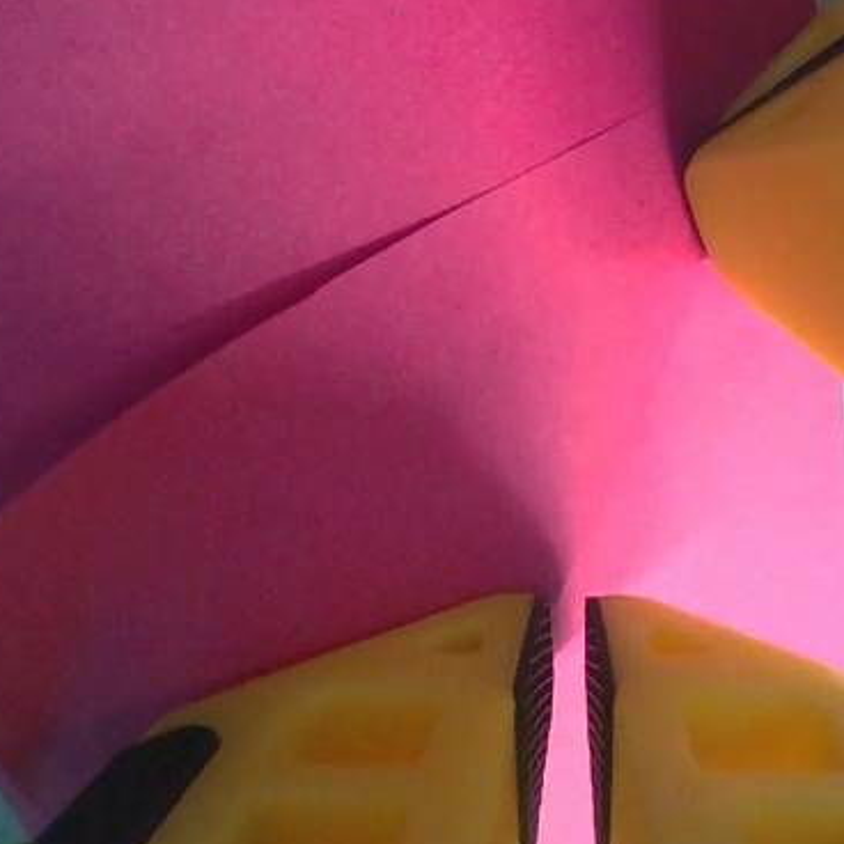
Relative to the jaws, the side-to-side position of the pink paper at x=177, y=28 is 0.027 metres left.
